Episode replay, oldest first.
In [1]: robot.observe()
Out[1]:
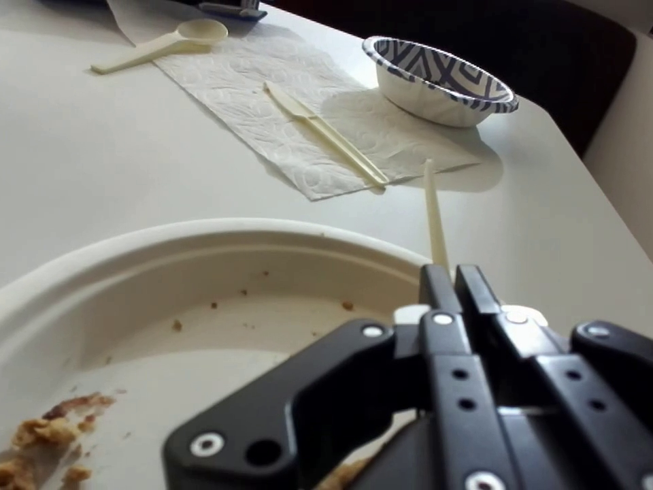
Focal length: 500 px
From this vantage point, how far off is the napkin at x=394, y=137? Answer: The depth is 38 centimeters.
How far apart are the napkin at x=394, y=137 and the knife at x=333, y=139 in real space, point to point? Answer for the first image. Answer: It's about 7 centimeters.
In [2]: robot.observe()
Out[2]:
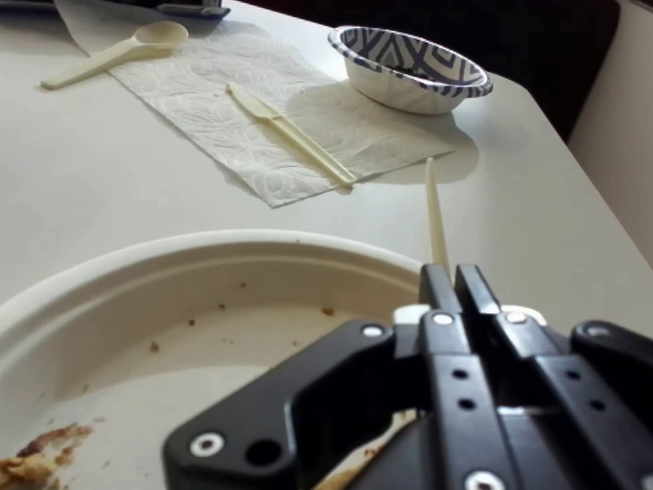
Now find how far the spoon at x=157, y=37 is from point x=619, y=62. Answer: The distance is about 96 centimeters.
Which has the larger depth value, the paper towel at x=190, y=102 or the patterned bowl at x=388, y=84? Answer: That would be the patterned bowl.
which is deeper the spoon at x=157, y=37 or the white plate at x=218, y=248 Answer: I think the spoon.
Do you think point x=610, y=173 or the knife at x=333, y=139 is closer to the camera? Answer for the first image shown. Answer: The knife at x=333, y=139 is nearer the lens.
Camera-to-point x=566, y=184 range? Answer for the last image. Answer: It's 38 centimeters away.
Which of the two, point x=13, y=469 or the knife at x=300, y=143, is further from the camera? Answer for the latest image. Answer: That would be the knife at x=300, y=143.
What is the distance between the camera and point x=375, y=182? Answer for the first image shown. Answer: Roughly 31 centimeters.
